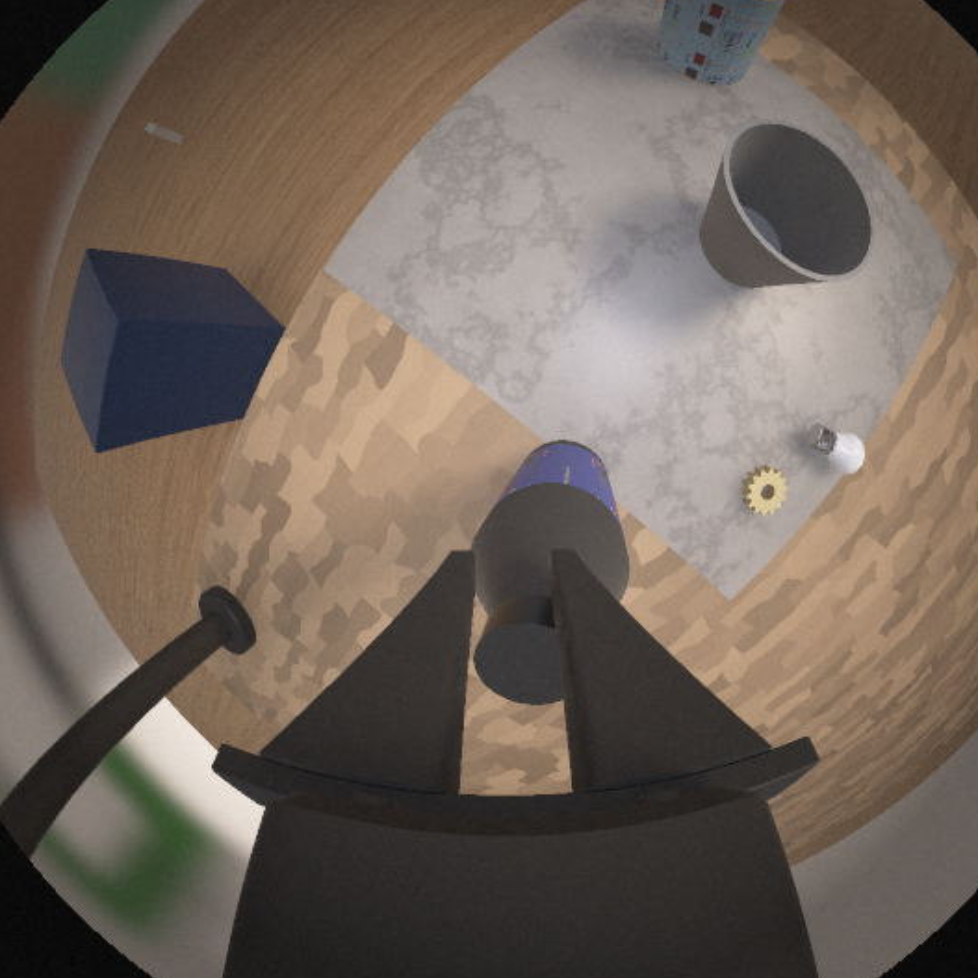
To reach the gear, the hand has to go right.
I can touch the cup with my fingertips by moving 17.5 cm to the right, 14.5 cm up and 13.7 cm forward.
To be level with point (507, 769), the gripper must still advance 9.0 cm.
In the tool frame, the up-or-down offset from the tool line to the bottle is 0.9 cm down.
